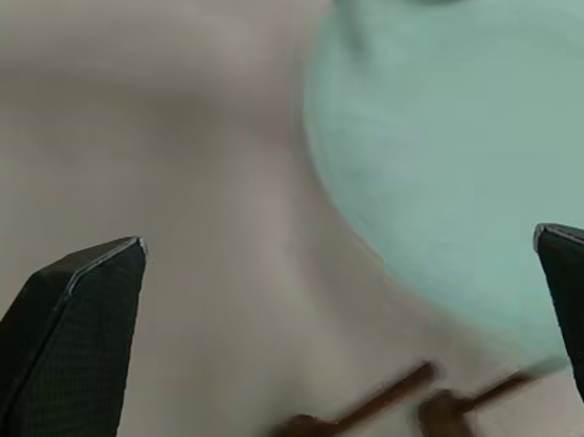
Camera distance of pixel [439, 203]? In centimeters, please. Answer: The z-distance from the camera to pixel [439, 203] is 21.8 centimeters.
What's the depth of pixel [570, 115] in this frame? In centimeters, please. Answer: The camera is separated from pixel [570, 115] by 23.7 centimeters.
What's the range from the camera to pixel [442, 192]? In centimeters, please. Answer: The distance between the lens and pixel [442, 192] is 22.1 centimeters.
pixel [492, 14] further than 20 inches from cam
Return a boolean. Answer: False
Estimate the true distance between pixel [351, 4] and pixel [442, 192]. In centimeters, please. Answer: The distance from pixel [351, 4] to pixel [442, 192] is 9.3 centimeters.
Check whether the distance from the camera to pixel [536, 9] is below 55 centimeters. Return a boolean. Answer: True
